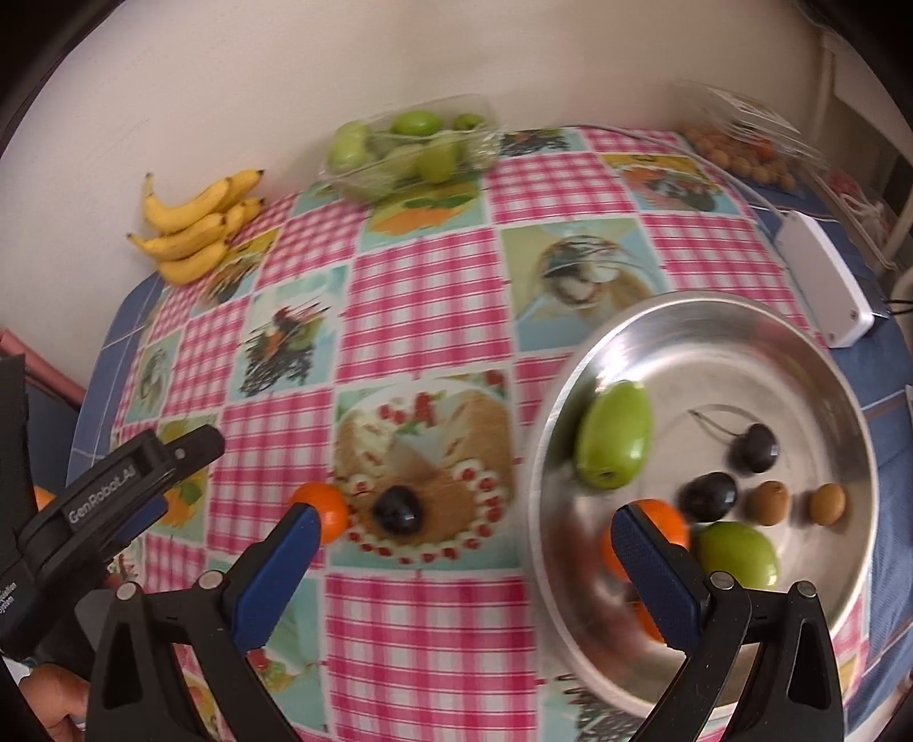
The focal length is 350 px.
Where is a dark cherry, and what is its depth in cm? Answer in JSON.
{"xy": [398, 513], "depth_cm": 17.4}
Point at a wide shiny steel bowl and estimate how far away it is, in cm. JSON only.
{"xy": [720, 357], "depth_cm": 17.7}
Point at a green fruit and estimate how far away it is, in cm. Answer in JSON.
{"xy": [616, 428], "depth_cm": 15.2}
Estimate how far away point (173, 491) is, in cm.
24.0
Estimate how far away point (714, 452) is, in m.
0.164
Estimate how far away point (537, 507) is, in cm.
14.9
